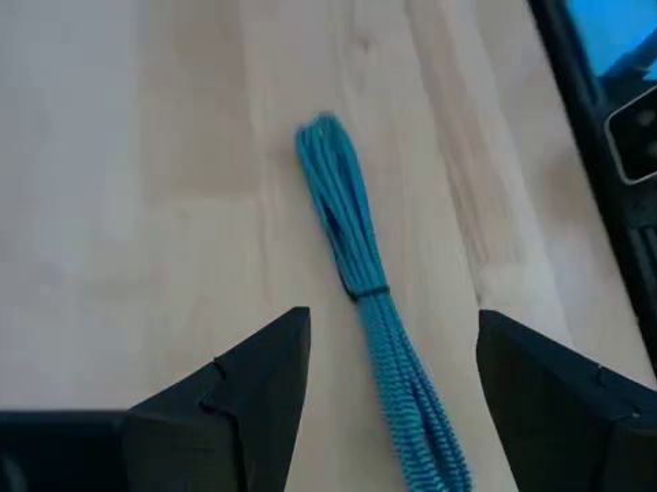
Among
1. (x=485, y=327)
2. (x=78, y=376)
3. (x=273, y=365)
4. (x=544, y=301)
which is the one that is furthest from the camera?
(x=544, y=301)

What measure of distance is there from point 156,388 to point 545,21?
0.306 m

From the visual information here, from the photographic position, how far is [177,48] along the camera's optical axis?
208 mm

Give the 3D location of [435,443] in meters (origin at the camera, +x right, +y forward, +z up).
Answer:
(0.041, 0.166, -0.076)

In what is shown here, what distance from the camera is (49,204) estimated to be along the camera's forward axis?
0.173 meters

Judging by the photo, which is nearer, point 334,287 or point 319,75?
point 334,287

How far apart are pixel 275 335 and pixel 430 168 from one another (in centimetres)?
15.6

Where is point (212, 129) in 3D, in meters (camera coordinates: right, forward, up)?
(-0.051, 0.199, 0.052)

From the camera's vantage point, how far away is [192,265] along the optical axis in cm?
17.8

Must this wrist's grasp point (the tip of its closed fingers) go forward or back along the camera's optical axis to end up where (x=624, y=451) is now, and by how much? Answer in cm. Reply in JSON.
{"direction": "back", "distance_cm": 5.5}

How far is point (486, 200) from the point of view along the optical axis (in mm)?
222

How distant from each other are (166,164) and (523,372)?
6.35 inches

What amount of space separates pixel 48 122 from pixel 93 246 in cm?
5.7

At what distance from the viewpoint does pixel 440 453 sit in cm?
16.5

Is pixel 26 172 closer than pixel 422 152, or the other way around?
pixel 26 172

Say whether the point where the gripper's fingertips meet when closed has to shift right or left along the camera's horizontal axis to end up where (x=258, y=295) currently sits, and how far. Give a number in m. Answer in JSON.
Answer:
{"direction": "left", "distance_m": 0.044}

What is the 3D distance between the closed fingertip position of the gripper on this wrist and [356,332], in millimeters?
77

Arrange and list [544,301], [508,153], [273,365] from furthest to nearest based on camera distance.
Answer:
[508,153] > [544,301] > [273,365]

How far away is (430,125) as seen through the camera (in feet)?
0.752

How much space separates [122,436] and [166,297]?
5.62 inches

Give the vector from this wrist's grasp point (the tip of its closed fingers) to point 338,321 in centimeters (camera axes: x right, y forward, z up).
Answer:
(-1.1, 7.5, -1.1)

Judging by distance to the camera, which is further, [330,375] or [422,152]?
[422,152]

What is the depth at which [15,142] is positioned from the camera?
0.582 feet

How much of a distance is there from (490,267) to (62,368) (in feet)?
0.596

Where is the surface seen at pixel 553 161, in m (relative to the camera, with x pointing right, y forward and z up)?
(0.127, 0.242, 0.047)

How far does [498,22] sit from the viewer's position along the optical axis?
269mm

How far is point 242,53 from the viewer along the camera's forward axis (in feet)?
0.709
